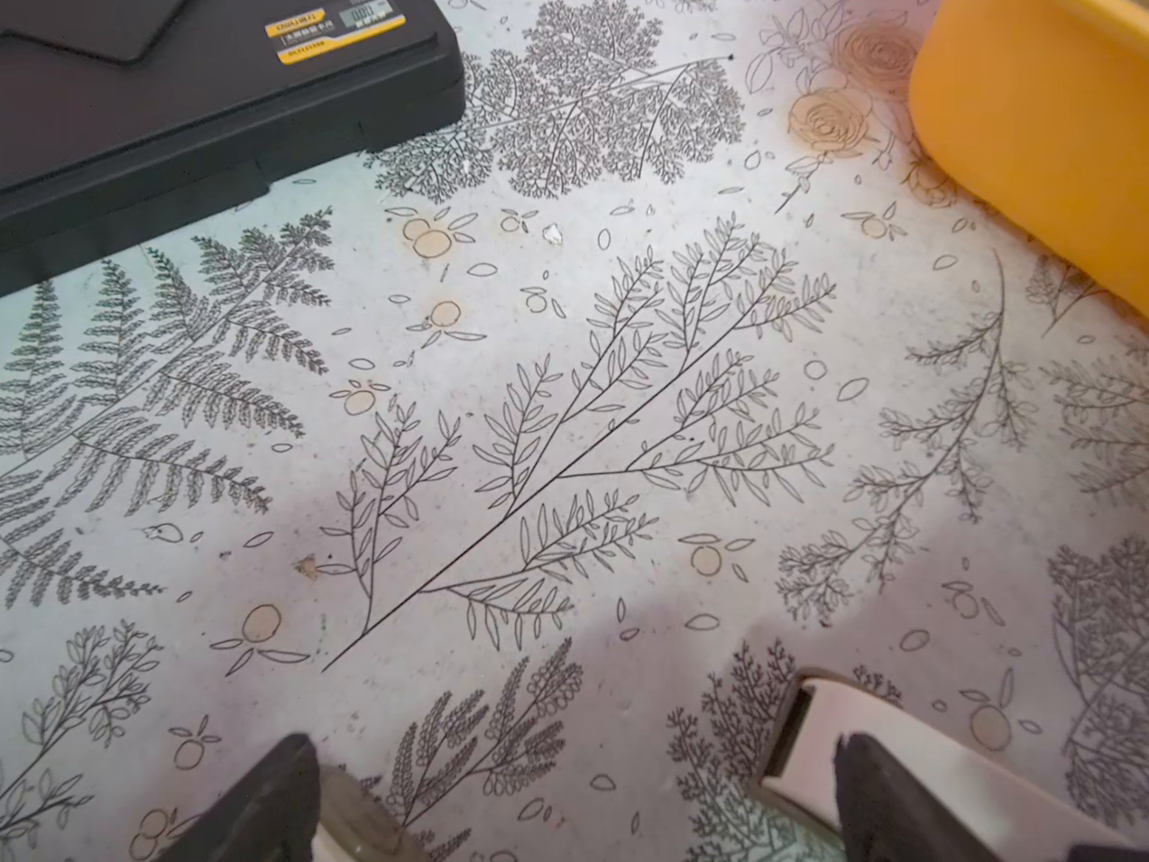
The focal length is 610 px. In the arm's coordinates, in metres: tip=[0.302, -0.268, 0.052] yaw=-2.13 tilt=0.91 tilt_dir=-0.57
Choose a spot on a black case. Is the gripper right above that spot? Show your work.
Black case: pixel (22, 125)
Going straight down, the gripper lands at: (575, 758)
Offset right in the image ≈ -0.152 m
Offset up in the image ≈ 0.145 m
Image right, in the arm's axes = (cos(yaw), sin(yaw)) = (cos(-2.13), sin(-2.13)) = (-0.531, -0.848)
Image up, in the arm's axes = (-sin(yaw), cos(yaw)) = (0.848, -0.531)
Move = offset right × image right + offset up × image up = -0.152 × (-0.531, -0.848) + 0.145 × (0.848, -0.531) = (0.204, 0.052) m
Target = tip + move = (0.302, -0.268) + (0.204, 0.052) = (0.506, -0.216) m
Distance to move = √(0.204² + 0.052²) = 0.211 m
Lined up (within 0.02 m)? 0.211 ≥ 0.02, so no
